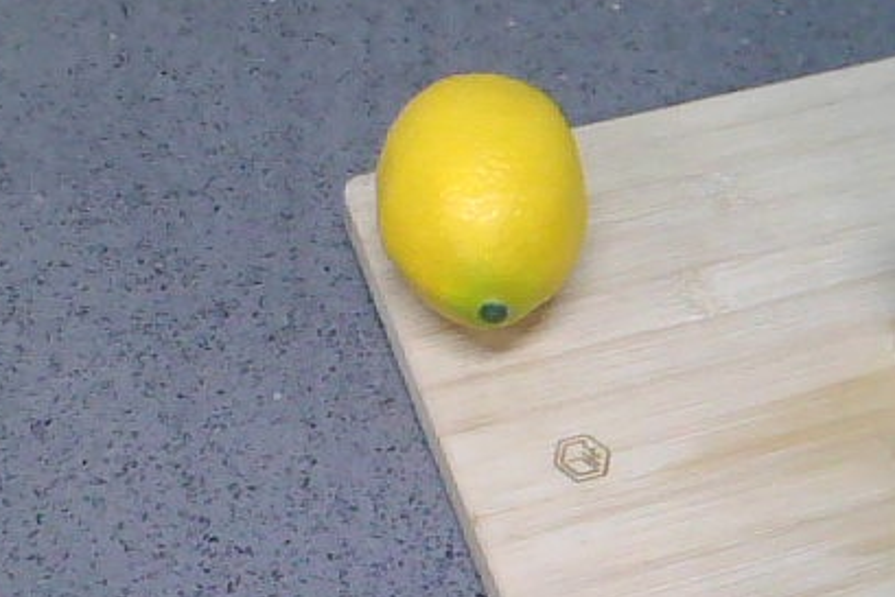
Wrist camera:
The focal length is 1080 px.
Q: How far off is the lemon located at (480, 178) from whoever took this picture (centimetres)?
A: The camera is 31.1 cm from the lemon located at (480, 178).
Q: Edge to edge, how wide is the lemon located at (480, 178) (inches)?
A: It's about 2.5 in across.
